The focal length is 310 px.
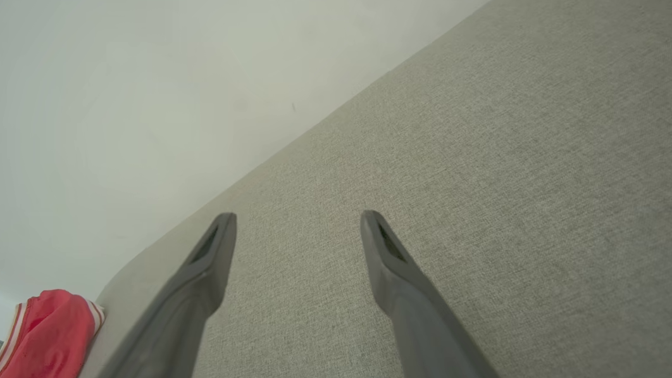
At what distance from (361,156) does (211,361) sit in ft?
0.73

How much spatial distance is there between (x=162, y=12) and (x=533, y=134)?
577 mm

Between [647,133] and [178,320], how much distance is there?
229mm

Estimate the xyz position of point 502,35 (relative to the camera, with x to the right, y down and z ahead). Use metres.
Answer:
(0.154, -0.143, 0.309)

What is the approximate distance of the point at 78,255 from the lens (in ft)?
2.64

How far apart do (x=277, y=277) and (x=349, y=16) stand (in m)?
0.46

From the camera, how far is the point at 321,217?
0.895ft

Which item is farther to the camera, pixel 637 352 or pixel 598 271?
pixel 598 271

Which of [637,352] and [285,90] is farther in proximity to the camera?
[285,90]

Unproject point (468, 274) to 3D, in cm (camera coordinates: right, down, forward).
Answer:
(7.2, 4.7, 17.2)

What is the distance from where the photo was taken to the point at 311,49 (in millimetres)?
558

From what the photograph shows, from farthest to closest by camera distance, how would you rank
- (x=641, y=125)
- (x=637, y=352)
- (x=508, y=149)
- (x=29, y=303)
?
(x=29, y=303)
(x=508, y=149)
(x=641, y=125)
(x=637, y=352)

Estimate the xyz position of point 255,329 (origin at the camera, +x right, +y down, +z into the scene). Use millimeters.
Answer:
(-62, 110, 231)

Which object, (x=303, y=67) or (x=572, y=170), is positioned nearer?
(x=572, y=170)

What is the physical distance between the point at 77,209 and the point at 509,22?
3.065 ft

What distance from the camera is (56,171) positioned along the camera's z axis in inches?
25.89

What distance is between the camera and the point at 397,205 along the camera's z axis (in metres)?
0.23

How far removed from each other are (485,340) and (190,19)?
60.4 centimetres

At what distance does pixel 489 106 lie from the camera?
248 millimetres

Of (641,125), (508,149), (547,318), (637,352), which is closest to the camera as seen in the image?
(637,352)

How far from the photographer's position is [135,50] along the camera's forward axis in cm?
53.9

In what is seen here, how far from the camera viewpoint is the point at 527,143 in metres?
0.20

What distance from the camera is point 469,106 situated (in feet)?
0.85
